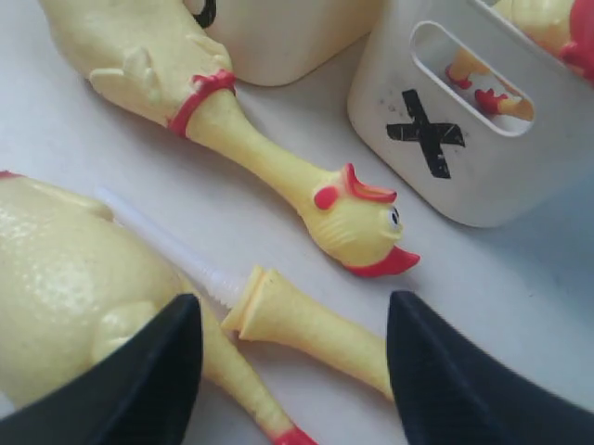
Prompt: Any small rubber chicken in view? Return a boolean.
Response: true

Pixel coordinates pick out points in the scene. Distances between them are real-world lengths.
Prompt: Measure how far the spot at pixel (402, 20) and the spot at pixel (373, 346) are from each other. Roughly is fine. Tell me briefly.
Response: Estimated: 180 millimetres.

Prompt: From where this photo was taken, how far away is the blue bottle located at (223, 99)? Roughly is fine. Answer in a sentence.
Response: I can't answer that: there isn't a blue bottle in the photo.

